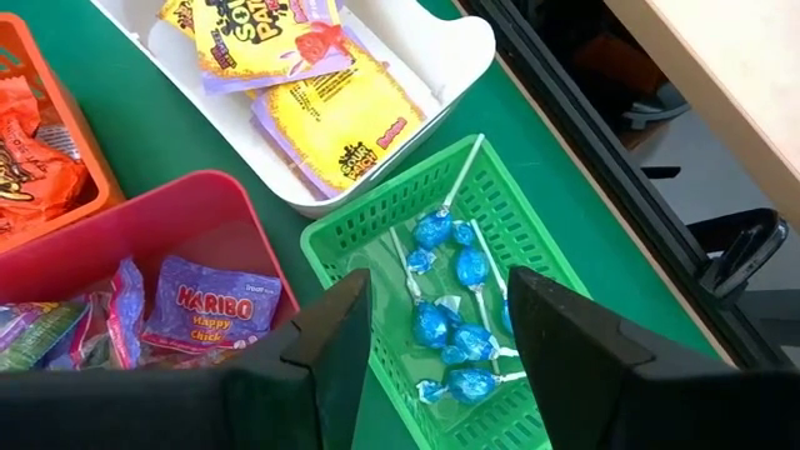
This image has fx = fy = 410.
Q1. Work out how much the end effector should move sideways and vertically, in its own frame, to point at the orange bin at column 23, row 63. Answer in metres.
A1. 0.210m left / 0.060m up

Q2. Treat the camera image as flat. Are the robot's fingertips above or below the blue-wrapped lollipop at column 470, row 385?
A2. above

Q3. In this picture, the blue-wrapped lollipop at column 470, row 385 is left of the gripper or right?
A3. right

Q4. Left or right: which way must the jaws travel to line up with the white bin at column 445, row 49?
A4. right

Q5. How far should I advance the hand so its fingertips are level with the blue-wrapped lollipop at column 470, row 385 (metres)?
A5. 0.086m

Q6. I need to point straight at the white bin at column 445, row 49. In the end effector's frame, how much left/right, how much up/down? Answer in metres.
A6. 0.016m right / 0.067m up

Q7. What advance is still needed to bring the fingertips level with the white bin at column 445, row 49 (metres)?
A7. 0.154m

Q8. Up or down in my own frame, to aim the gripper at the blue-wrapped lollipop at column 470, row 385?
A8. down

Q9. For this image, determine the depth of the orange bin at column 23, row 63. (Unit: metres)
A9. 0.214m

